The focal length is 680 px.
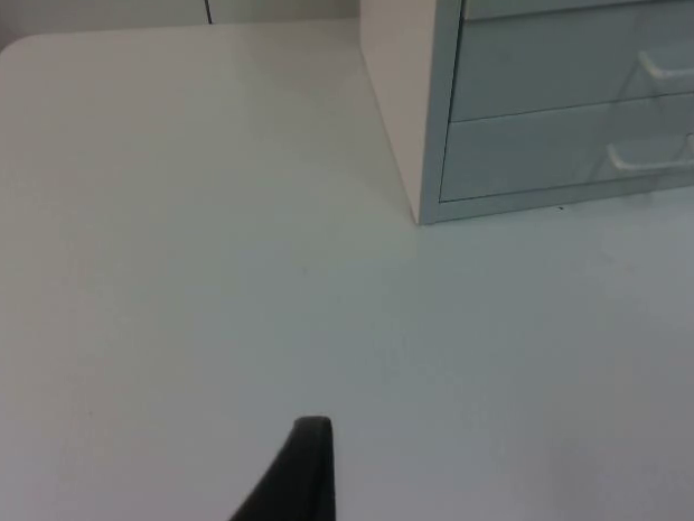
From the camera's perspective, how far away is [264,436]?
42.7 centimetres

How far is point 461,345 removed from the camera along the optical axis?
46.9 cm

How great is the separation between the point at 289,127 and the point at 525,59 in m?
0.25

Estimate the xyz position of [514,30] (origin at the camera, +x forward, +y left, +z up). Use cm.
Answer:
(41.9, -10.1, 13.9)

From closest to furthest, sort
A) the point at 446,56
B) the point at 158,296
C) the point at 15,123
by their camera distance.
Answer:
the point at 446,56 → the point at 158,296 → the point at 15,123

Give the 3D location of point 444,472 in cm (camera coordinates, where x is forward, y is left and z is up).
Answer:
(41.0, -5.9, -12.7)

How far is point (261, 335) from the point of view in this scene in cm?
47.7

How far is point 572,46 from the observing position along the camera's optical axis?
1.435ft

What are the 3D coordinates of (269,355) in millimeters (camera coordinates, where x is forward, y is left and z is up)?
(466, 53, -65)

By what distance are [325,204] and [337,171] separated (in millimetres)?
41

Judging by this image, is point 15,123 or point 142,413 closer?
point 142,413

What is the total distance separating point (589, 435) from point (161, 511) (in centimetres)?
26.0

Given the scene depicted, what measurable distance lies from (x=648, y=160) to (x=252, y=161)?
321 millimetres

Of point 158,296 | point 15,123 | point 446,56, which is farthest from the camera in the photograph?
point 15,123

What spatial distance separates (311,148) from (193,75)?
6.45 inches

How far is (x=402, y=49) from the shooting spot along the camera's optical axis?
0.50 m

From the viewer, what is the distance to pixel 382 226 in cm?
54.5

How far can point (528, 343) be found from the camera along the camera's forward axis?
46.9 centimetres

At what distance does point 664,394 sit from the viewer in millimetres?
442

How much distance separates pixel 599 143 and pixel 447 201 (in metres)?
0.12

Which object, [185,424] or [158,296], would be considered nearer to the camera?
[185,424]

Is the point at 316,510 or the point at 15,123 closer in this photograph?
the point at 316,510

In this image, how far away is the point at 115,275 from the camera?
51.4cm
